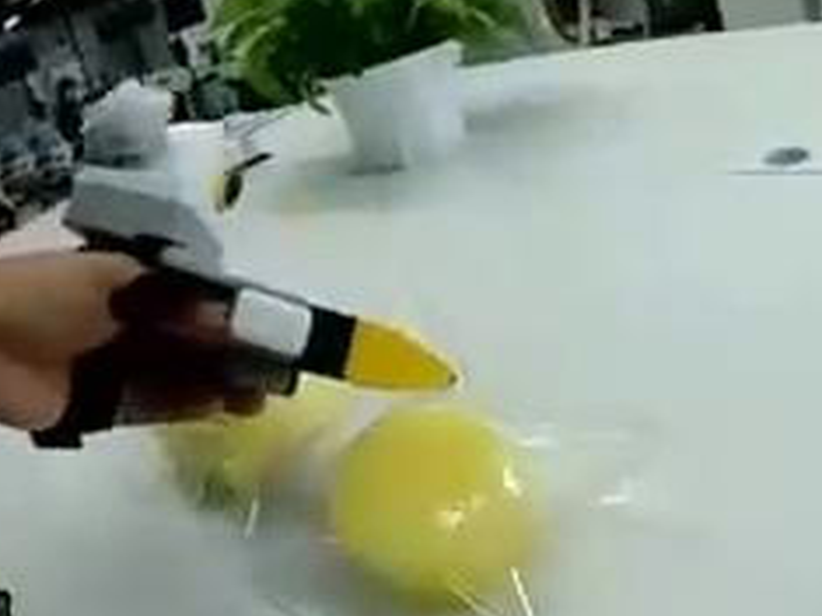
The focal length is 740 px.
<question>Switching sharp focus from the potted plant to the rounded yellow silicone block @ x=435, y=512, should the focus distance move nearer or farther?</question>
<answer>nearer</answer>
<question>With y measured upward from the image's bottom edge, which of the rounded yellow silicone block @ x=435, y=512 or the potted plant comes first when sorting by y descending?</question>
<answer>the potted plant</answer>
